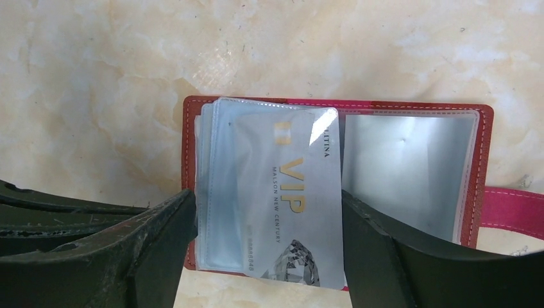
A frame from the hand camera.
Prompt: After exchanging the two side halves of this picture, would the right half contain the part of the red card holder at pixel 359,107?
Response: no

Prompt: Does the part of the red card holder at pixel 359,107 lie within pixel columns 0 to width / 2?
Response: no

